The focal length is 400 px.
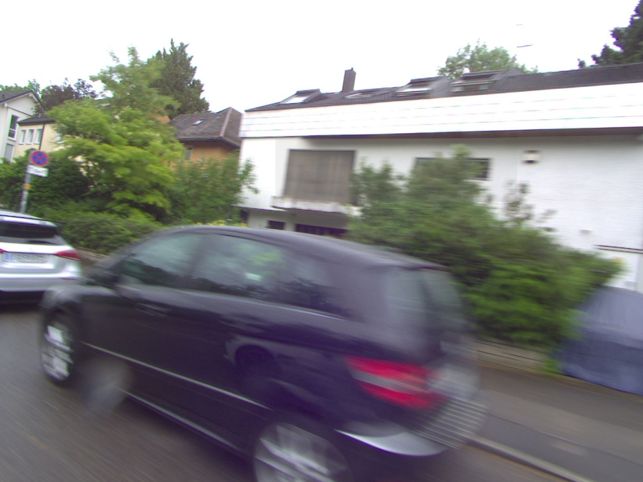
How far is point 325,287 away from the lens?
7.41 feet

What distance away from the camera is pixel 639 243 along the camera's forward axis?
9.62 meters

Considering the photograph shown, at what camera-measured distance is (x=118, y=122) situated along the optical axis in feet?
52.3

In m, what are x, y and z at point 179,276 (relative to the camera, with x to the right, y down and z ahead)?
(-1.04, 0.25, 2.93)

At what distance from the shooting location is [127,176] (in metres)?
14.2

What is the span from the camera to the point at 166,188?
16.8 m

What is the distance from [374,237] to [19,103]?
156 feet

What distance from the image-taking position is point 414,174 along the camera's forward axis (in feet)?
28.3

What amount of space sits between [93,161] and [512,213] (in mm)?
13622

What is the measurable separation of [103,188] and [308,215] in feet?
24.3

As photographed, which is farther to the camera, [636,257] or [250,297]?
[636,257]

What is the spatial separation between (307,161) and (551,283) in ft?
36.6

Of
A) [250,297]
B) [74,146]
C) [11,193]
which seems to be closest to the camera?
[250,297]

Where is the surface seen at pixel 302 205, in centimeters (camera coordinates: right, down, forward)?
(-66, -117, 1385)

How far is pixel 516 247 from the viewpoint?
592cm

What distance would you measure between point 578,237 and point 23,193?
18.5 meters

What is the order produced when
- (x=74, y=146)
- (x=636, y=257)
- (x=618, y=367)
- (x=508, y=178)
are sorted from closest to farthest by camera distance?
(x=618, y=367) → (x=636, y=257) → (x=508, y=178) → (x=74, y=146)

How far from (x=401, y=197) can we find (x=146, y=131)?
1176 centimetres

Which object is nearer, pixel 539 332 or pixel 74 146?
pixel 539 332

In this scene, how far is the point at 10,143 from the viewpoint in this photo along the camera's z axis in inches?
1588

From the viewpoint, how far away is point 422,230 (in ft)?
22.1

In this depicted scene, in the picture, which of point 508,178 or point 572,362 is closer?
point 572,362

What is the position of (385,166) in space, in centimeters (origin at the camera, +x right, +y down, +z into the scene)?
(138, -153, 848)
